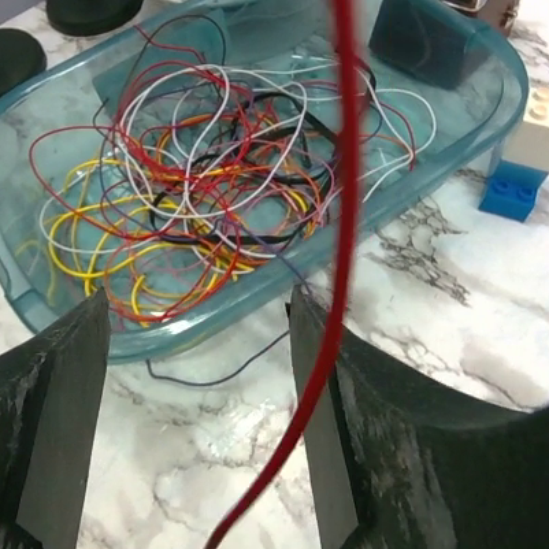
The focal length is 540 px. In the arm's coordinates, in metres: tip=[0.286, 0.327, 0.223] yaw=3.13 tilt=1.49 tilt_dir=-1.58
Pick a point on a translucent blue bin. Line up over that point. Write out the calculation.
Translucent blue bin: at (269, 17)
Going straight down, the gripper lands at: (249, 474)
Error right in the image ≈ 0.037 m
Error up in the image ≈ 0.363 m
Image right, in the arm's axes = (cos(yaw), sin(yaw)) = (cos(3.13), sin(3.13)) = (-1.000, 0.012)
Image up, in the arm's axes = (-sin(yaw), cos(yaw)) = (-0.012, -1.000)
Move = error right * image right + error up * image up = 0.037 * (-1.000, 0.012) + 0.363 * (-0.012, -1.000) = (-0.041, -0.363) m
New position = tip + move = (0.286, 0.327) + (-0.041, -0.363) = (0.245, -0.036) m
Distance to move = sqrt((-0.041)^2 + (-0.363)^2) = 0.365 m
Lined up already (within 0.02 m)? 0.365 >= 0.02, so no
